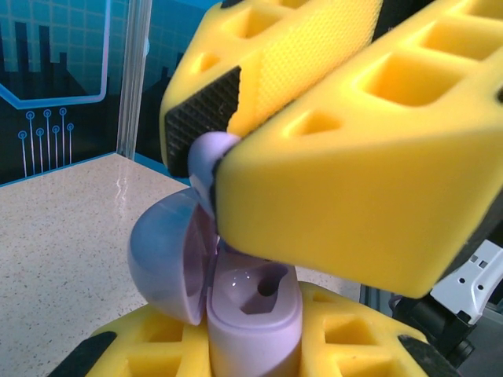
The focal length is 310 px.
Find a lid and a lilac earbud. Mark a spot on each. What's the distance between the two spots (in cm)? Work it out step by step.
Lid: pixel (174, 239), depth ≈ 5.7 cm
Lilac earbud: pixel (210, 147), depth ≈ 4.9 cm
Offset in the image plane ≈ 1.8 cm
Depth offset = 5.7 - 4.9 = 0.8 cm
Total distance = sqrt(offset in the image plane^2 + depth offset^2) = sqrt(1.8^2 + 0.8^2) = 2.0 cm
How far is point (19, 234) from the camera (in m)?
0.495
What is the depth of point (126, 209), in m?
0.631
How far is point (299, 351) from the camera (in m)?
0.058
